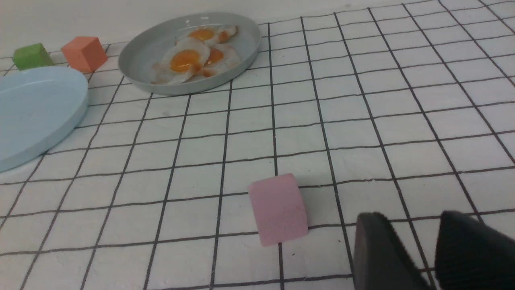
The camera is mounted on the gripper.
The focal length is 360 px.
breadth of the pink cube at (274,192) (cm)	3.4
